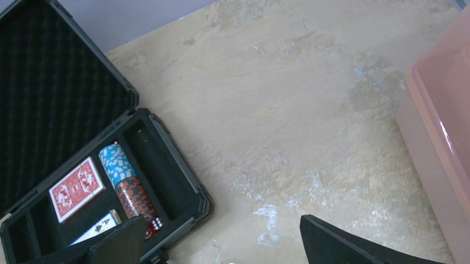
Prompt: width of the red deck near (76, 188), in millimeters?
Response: 90 mm.

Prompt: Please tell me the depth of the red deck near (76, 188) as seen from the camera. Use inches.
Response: 16.7 in.

